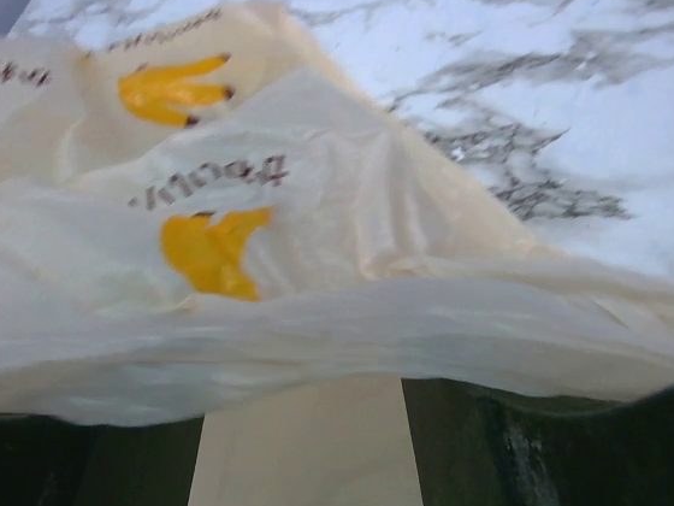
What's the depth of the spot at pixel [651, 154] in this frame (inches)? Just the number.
9.5
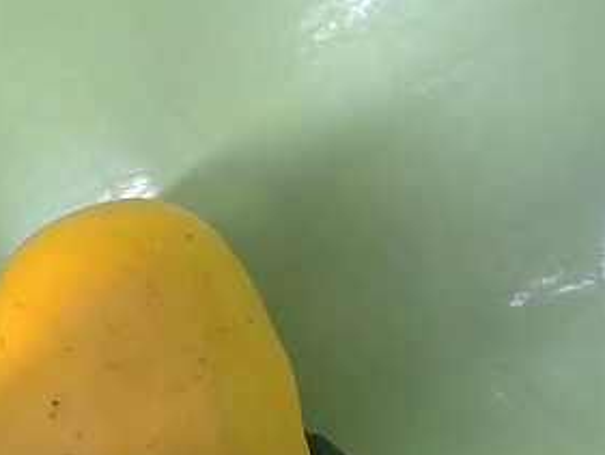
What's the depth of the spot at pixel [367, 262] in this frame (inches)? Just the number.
6.2
